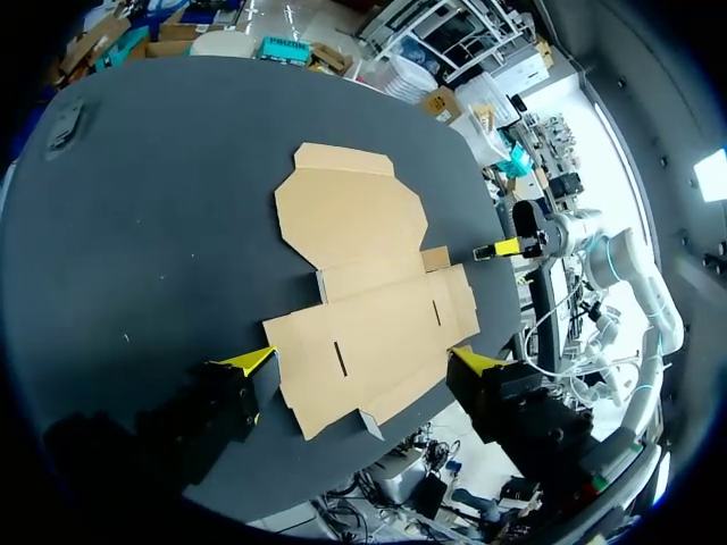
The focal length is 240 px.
Tell me how far into the scene point (314, 164) sits, measured from the camera. Answer: 304 mm
What's the as-the-crow-flies distance from the box at (364, 285) to point (437, 161)? Answer: 388 mm
Work out how far the box at (364, 285) is from the camera's viewpoint. Answer: 308 mm
